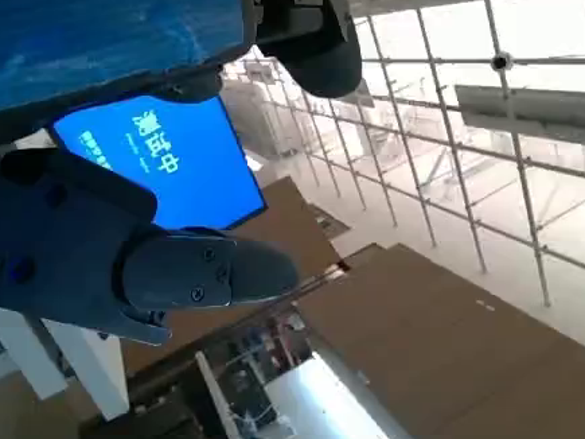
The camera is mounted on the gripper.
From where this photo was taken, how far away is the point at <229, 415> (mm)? Around 2666 mm.
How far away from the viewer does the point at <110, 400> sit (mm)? Around 1044 mm.
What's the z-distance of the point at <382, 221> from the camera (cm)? Around 451 cm.
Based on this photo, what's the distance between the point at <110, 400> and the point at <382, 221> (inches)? Around 144 in.
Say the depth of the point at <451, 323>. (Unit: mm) Around 2868 mm.
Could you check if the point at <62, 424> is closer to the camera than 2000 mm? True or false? False.
